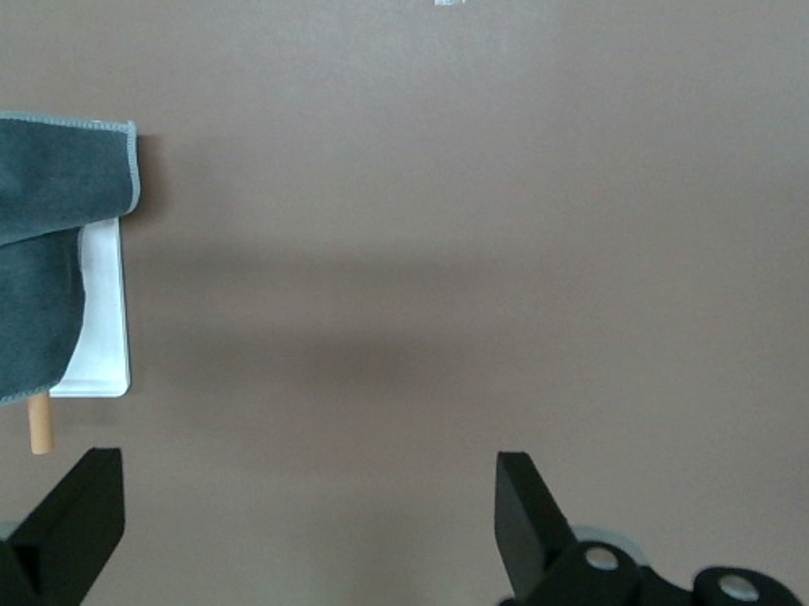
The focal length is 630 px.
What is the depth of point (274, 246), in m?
0.54
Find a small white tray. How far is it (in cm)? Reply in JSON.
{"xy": [98, 368], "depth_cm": 55.1}
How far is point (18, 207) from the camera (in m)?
0.42
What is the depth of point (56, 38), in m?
0.51
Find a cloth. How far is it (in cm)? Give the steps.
Position in the image: (5, 189)
Endpoints: (19, 113), (19, 398)
Apparent size = 398 - 113 = 285 px
Physical size: about 19.6 cm
Distance from the camera = focal length * physical size / apparent size = 630 * 19.6 / 285 = 43.3 cm
